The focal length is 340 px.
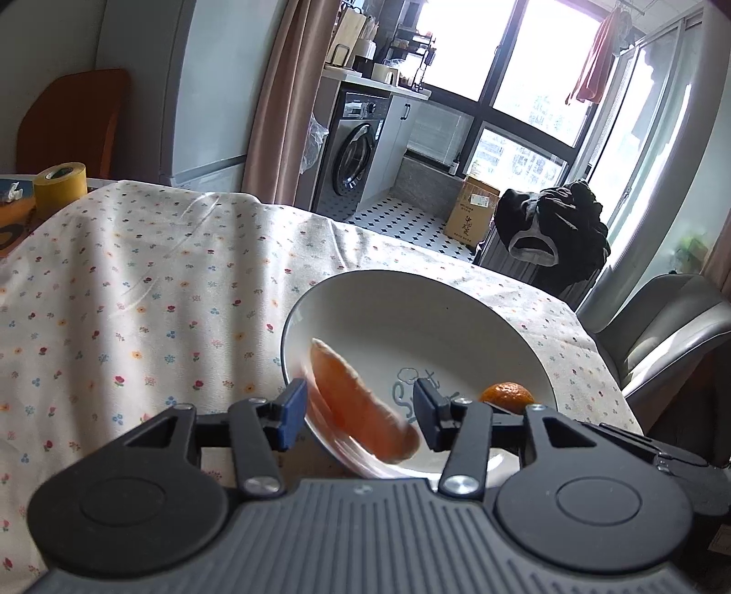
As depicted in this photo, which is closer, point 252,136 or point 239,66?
point 239,66

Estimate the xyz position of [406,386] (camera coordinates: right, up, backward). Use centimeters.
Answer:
(3.4, -6.0, -24.5)

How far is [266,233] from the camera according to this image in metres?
0.34

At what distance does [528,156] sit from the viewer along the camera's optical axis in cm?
225.8

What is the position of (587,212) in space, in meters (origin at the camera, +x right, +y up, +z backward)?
(0.773, 0.315, -0.940)

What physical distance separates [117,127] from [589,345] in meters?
1.23

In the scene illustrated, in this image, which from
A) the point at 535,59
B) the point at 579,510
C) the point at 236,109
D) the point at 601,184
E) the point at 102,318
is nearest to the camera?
the point at 579,510

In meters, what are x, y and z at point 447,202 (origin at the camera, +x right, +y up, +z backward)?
(0.686, 0.805, -2.541)

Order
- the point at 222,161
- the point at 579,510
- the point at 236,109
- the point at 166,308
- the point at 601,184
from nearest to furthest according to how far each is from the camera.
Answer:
1. the point at 579,510
2. the point at 166,308
3. the point at 236,109
4. the point at 222,161
5. the point at 601,184

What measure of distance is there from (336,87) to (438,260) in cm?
123.7

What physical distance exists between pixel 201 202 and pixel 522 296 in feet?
1.44

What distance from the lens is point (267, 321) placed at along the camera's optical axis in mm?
252

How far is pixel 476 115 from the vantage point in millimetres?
2244

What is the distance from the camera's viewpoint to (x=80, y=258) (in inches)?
9.32

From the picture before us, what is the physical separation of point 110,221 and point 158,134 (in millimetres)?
605

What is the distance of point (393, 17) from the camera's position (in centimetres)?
196.4

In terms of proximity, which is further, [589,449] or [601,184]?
[601,184]

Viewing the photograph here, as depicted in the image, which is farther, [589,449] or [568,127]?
[568,127]

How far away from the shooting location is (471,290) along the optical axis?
0.39m

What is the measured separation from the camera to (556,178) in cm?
222.0

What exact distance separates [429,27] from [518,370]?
9.520 feet

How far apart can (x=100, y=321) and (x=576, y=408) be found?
42.0 cm

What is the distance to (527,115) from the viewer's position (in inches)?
81.20
